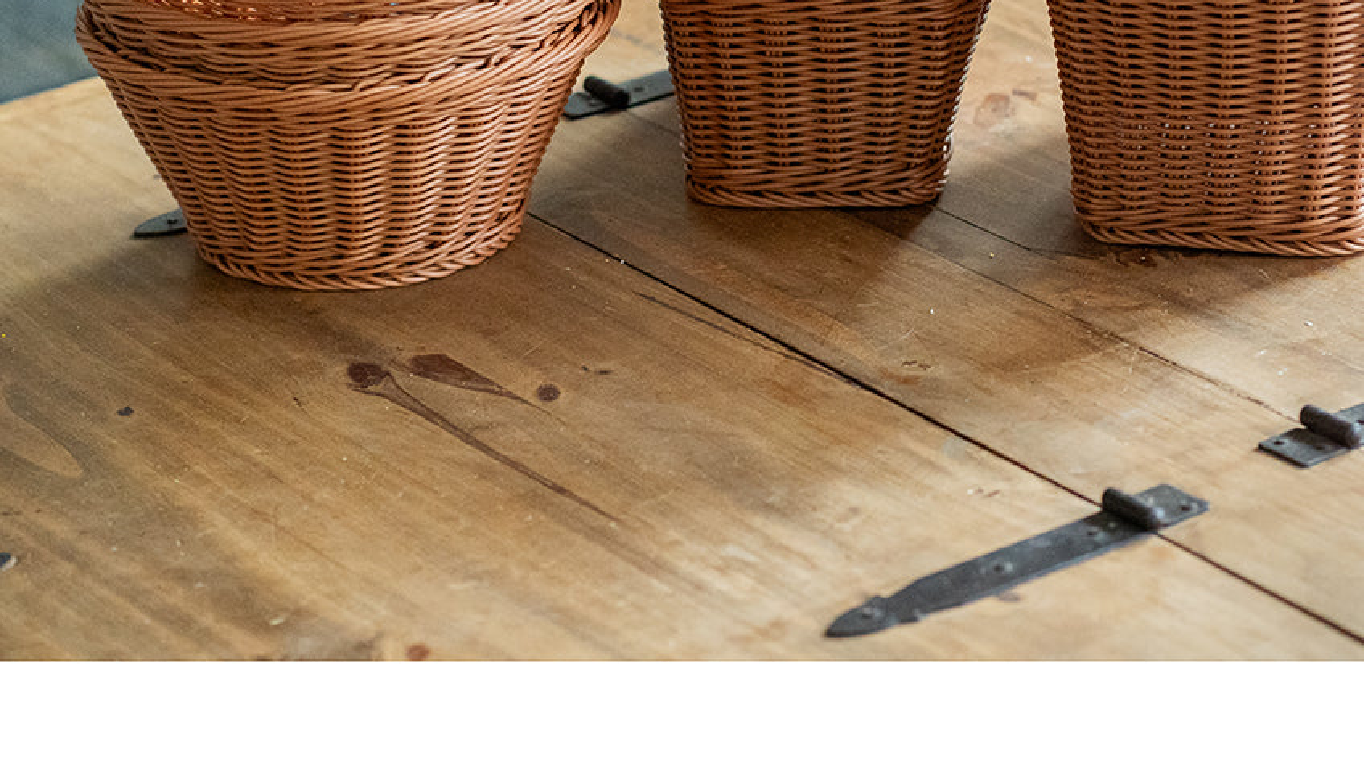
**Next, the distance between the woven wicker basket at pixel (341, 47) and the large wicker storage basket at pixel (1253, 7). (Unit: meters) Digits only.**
0.41

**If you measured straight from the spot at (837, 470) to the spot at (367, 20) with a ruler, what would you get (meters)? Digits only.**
0.29

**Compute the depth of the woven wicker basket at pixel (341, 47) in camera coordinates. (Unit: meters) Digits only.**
1.45

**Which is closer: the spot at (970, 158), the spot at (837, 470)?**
spot at (837, 470)

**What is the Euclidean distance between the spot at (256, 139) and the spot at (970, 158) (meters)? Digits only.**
0.38

